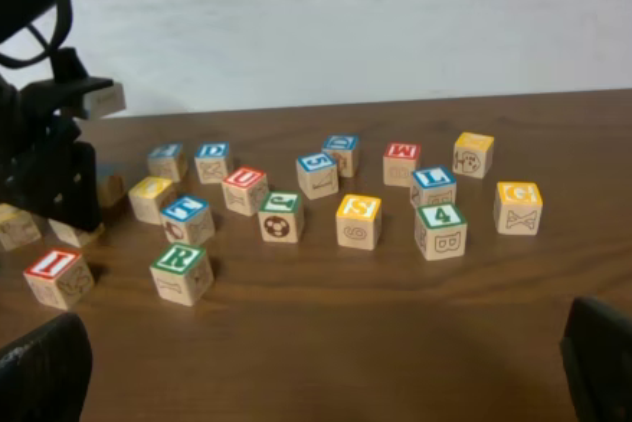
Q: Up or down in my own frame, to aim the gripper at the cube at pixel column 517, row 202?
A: down
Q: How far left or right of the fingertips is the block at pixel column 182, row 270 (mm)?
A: left 93 millimetres
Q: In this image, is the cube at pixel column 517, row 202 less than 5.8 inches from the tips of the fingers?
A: no
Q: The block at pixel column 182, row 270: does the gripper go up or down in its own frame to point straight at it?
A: down
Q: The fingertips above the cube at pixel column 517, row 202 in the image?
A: no
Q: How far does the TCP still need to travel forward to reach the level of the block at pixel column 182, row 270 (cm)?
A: 19.2 centimetres
